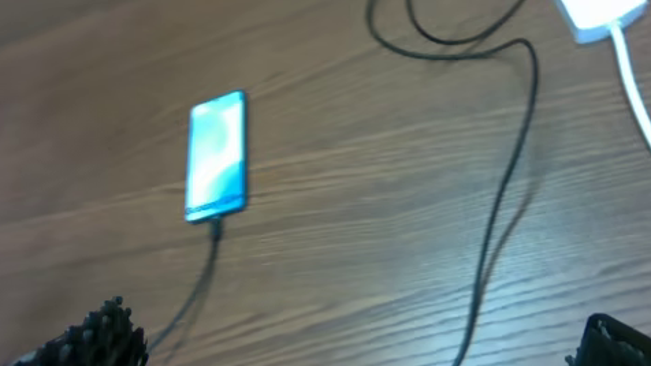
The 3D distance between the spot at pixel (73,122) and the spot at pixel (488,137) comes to 593 millimetres.
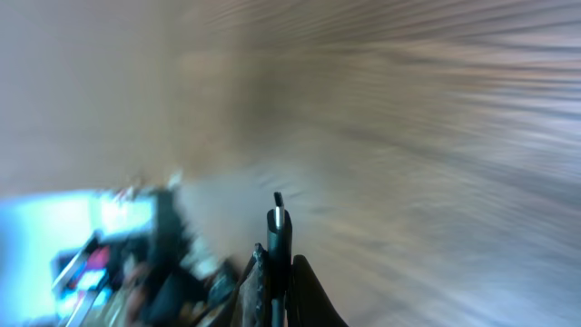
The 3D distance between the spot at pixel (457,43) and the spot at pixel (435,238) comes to 132 millimetres.
